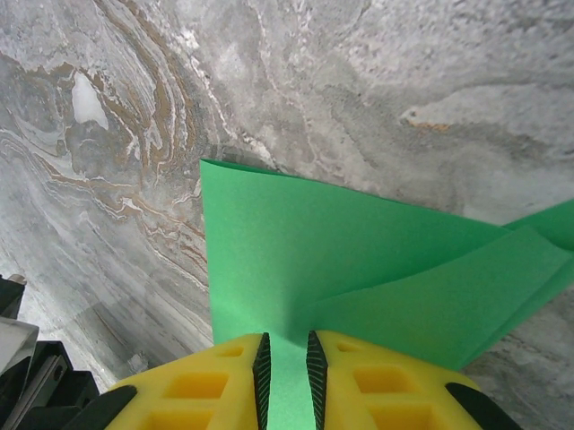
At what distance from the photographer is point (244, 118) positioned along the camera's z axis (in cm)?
8.3

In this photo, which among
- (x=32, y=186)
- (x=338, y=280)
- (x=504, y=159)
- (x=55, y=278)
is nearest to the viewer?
(x=504, y=159)

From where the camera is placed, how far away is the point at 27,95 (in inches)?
5.68

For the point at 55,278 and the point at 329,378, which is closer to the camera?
the point at 329,378

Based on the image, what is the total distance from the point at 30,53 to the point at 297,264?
5.19 inches

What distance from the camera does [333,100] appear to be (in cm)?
6.9

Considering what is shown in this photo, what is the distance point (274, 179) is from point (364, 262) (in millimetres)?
28

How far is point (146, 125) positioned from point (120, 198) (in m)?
0.036

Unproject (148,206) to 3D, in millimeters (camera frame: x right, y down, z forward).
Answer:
(-48, -3, 119)

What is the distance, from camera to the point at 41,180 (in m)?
0.164

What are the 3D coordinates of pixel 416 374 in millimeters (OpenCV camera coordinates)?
(25, 31, 66)

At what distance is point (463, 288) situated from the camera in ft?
0.211

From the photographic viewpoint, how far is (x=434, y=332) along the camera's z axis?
0.070 meters

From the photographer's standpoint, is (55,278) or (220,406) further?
(55,278)

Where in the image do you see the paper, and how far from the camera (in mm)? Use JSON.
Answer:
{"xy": [358, 260], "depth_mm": 76}

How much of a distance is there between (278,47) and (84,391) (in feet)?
0.575

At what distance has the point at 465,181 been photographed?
60mm

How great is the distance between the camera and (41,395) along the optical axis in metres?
0.142
